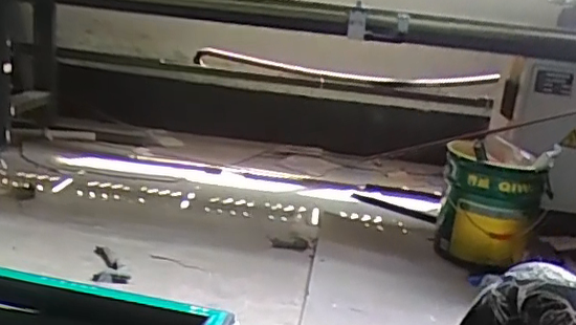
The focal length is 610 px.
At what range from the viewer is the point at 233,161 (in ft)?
8.701

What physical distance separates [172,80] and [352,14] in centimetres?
115.5

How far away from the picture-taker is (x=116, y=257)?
1636mm

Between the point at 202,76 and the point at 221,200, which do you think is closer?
the point at 221,200

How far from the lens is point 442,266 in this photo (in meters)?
1.785

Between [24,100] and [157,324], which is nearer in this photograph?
[157,324]

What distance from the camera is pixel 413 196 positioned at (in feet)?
7.784

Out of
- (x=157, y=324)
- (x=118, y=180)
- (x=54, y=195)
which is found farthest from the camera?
(x=118, y=180)

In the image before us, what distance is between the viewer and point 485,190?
167.3 centimetres

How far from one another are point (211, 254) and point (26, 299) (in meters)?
0.705

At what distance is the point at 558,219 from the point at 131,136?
183.9cm

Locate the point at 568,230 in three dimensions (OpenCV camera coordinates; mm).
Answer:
(922, 222, 1991)

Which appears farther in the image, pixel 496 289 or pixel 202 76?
pixel 202 76

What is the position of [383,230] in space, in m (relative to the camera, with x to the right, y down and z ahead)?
(0.323, 0.228, 2.043)

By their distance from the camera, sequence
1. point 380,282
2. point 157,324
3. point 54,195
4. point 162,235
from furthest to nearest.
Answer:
point 54,195 → point 162,235 → point 380,282 → point 157,324

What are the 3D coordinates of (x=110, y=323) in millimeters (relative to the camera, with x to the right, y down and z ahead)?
(-310, 281, 1059)

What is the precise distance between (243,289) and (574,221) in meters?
1.152

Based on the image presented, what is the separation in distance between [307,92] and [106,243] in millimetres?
1124

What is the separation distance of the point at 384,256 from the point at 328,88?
841 mm

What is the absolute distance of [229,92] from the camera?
2.707 metres

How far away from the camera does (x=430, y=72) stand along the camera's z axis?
7.039ft

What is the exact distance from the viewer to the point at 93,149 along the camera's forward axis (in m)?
2.652

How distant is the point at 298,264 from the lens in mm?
1758
